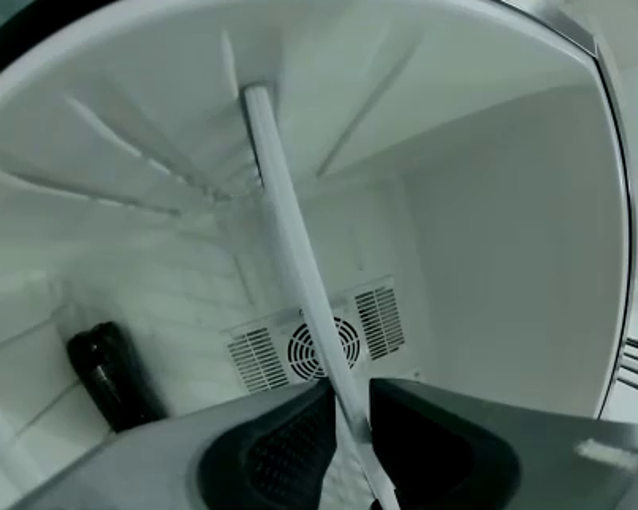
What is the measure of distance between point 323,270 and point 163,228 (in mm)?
160

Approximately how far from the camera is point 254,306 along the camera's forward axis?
230mm

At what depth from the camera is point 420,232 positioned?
248 millimetres

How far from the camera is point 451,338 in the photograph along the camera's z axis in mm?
237

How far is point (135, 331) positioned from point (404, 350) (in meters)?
0.301

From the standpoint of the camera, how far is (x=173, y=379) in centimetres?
21.9

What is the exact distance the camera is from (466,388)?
0.224 meters

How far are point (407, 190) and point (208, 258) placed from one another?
0.722 feet

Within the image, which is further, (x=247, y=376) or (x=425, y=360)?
(x=425, y=360)

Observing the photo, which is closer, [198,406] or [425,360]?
[198,406]

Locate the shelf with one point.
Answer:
[298,263]

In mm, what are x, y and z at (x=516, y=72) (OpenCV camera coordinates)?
(84, -82, 68)

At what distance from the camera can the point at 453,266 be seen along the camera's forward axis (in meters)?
0.213

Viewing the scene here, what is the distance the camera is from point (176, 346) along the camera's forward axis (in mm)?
218

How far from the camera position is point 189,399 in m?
0.223

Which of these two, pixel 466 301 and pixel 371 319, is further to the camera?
pixel 371 319

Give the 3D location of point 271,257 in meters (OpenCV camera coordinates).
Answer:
(-0.046, 0.002, 0.229)

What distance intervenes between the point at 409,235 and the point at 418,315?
9.9cm
